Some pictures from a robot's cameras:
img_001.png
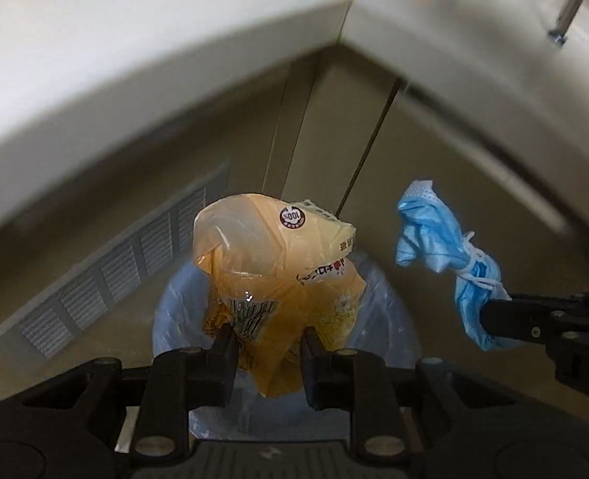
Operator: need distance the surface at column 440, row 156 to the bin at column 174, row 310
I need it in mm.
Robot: 262 mm
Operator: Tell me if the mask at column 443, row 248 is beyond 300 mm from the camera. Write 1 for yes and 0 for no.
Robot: 0
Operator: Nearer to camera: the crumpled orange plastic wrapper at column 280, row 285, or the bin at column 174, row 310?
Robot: the crumpled orange plastic wrapper
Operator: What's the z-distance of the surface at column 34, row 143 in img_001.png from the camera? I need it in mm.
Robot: 122 mm
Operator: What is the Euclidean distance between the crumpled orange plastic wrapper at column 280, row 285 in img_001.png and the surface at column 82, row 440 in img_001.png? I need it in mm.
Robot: 100 mm
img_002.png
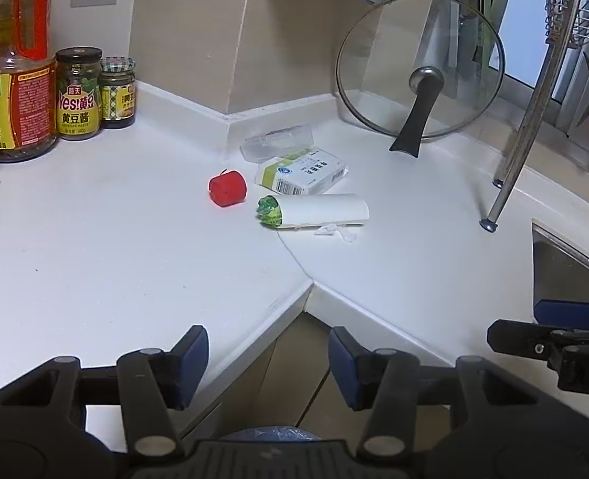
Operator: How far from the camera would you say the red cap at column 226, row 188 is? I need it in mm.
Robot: 411 mm
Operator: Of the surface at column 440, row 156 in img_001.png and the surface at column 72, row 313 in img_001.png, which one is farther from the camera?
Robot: the surface at column 440, row 156 in img_001.png
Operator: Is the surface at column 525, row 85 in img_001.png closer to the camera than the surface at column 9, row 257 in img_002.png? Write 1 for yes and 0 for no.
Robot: 1
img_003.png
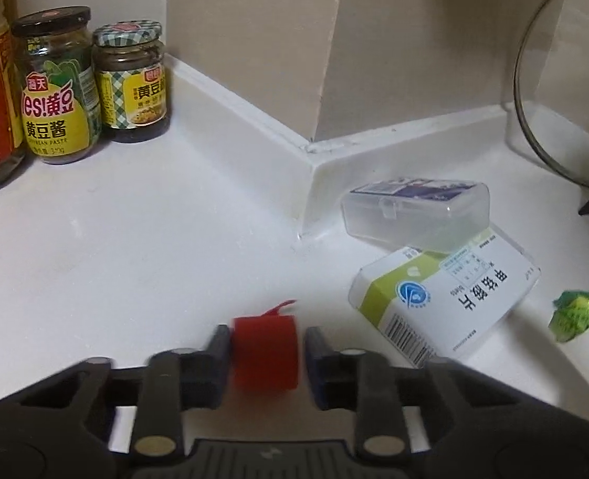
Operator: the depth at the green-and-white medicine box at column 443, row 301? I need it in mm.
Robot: 198 mm
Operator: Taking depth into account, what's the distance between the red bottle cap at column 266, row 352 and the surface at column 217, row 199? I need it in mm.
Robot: 151 mm
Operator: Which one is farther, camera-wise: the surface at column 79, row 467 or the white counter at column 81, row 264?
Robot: the white counter at column 81, row 264
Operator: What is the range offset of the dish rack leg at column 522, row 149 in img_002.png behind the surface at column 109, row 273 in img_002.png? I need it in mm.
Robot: 174 mm
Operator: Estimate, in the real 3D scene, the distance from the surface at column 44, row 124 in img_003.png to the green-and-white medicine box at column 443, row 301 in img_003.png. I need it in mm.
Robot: 302 mm
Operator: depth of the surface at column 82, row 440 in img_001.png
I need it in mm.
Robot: 55 mm
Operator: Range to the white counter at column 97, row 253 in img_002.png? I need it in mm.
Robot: 316 mm
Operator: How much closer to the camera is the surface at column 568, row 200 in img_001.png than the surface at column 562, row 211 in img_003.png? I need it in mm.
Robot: 139 mm
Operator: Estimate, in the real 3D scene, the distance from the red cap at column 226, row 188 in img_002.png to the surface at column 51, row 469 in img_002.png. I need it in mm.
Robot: 377 mm
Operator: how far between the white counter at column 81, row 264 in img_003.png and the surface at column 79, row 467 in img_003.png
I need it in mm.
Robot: 186 mm
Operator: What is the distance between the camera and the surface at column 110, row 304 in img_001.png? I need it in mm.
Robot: 289 mm
